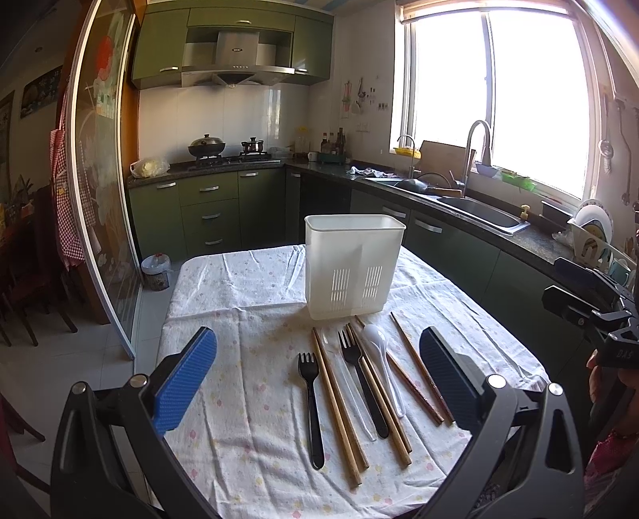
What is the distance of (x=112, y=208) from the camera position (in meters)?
1.067

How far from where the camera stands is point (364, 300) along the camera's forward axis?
0.392m

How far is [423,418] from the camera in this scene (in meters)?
0.231

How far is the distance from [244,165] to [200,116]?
0.787 m

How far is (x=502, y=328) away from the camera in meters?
0.364

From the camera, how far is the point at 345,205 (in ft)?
4.266

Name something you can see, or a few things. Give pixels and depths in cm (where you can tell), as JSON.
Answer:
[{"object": "white spoon", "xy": [380, 351], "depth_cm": 32.2}, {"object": "clear utensil", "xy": [352, 395]}, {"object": "cloth-covered table", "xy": [240, 399], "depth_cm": 25.1}, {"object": "white slotted utensil holder", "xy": [354, 266], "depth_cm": 35.3}]

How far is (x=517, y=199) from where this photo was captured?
0.904 metres

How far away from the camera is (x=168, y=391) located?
0.065m

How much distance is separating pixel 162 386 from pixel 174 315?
1.183 feet

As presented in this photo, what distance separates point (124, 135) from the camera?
1211mm

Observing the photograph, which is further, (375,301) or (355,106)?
(355,106)

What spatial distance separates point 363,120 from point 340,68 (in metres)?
0.632

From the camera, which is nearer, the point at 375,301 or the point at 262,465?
the point at 262,465

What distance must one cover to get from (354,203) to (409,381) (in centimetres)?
105.5

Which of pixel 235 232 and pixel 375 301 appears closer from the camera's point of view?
pixel 375 301

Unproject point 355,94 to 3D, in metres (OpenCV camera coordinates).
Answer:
(0.320, -1.412, 1.716)

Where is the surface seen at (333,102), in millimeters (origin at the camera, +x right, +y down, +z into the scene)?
(150, -1470, 1922)
